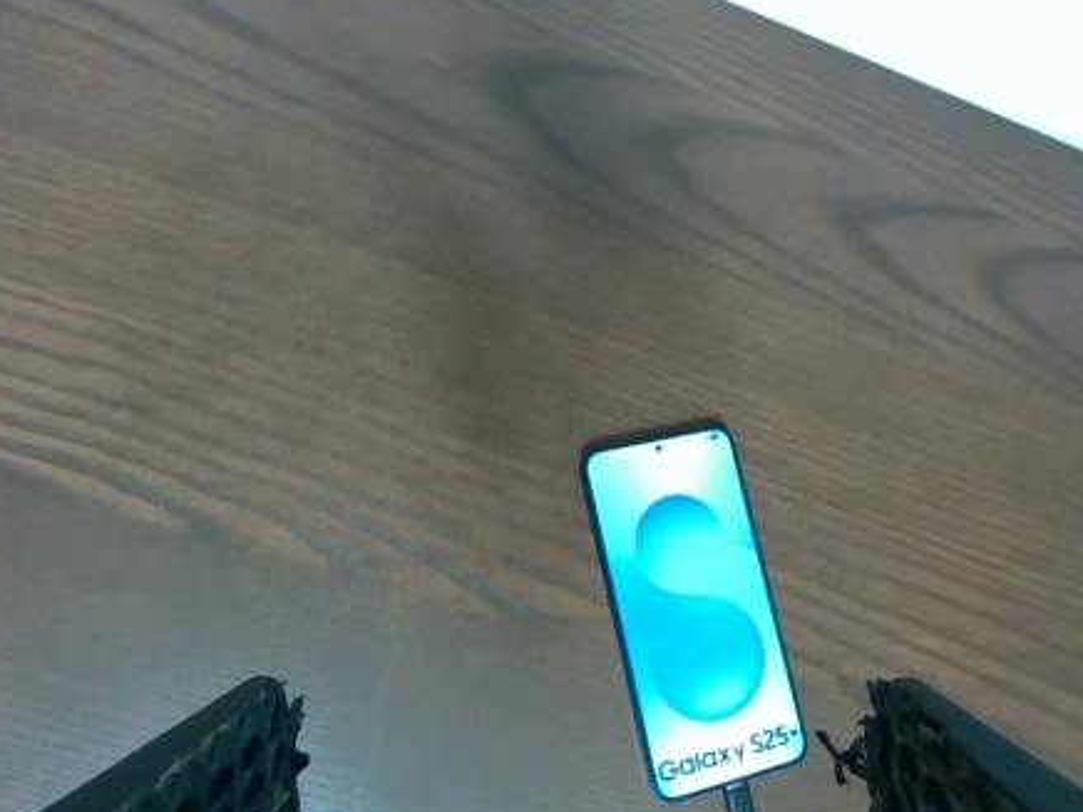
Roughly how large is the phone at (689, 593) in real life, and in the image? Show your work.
Actual size ≈ 16.1 cm
Endpoints: (652, 430), (733, 781)
Size in pixels = √((733 − 652)² + (781 − 430)²) = 360 px
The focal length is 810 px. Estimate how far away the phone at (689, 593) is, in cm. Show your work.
Distance = focal length × actual size ÷ size in pixels = 810 × 16.1 ÷ 360 = 36.2 cm
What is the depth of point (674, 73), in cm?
42.7
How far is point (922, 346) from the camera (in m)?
0.429
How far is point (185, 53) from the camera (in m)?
0.368
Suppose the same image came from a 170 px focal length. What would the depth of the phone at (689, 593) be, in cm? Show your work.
Distance = focal length × actual size ÷ size in pixels = 170 × 16.1 ÷ 360 = 7.6 cm
